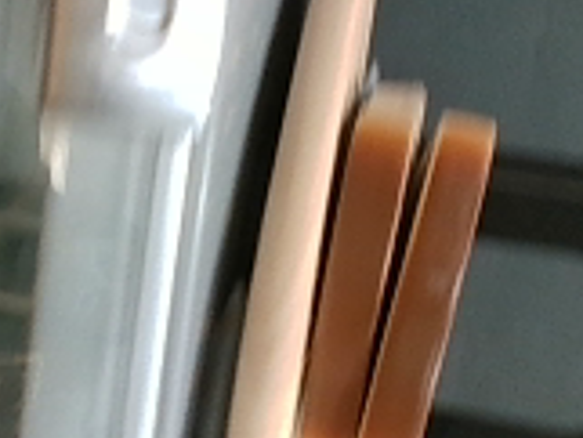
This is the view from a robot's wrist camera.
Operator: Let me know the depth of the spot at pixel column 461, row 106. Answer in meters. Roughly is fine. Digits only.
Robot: 0.50
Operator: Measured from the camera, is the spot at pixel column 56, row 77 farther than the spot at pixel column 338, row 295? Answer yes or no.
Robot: no
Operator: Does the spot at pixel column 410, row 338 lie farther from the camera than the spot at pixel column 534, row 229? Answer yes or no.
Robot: no
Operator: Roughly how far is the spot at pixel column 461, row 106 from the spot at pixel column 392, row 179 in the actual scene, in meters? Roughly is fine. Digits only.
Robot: 0.28
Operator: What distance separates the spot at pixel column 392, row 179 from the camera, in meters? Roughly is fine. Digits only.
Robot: 0.23
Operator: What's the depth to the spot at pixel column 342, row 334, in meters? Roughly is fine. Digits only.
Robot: 0.23
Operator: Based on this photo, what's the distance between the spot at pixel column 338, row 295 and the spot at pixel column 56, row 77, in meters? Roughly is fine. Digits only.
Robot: 0.11
